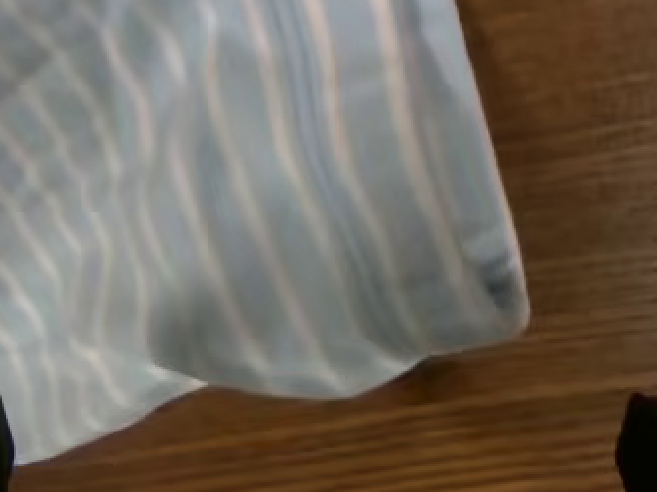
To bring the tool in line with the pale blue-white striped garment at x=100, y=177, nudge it left.
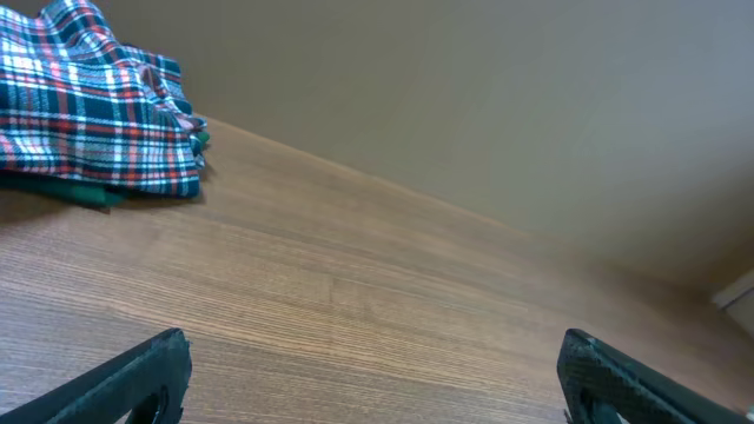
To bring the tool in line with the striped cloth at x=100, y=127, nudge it left.
